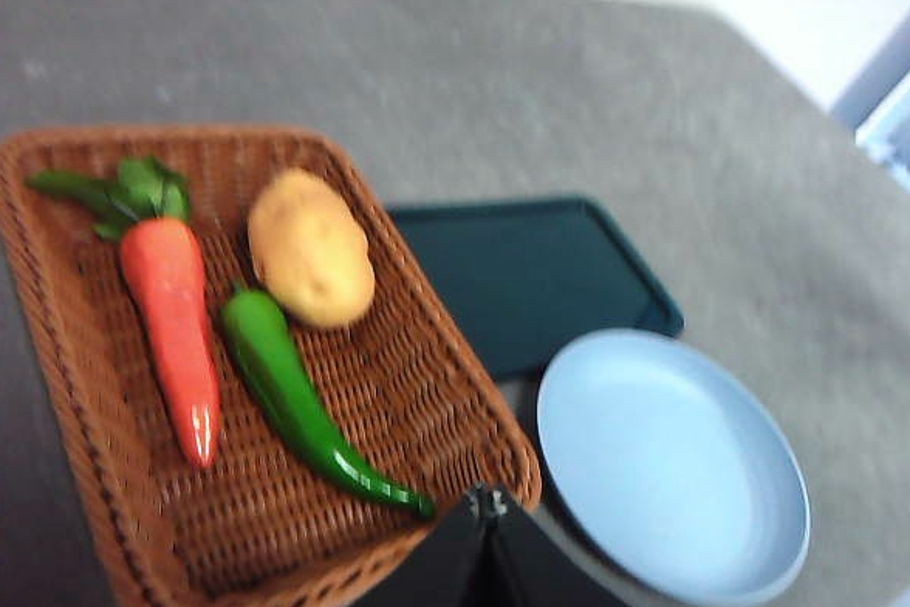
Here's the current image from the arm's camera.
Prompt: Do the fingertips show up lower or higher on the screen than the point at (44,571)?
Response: higher

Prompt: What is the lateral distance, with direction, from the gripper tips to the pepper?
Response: left 0.095 m

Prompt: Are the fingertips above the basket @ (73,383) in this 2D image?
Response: no

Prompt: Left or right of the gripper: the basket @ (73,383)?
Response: left

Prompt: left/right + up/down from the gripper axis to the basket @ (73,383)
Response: left 0.176 m and down 0.040 m

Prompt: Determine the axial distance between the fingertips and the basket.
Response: 0.164 m

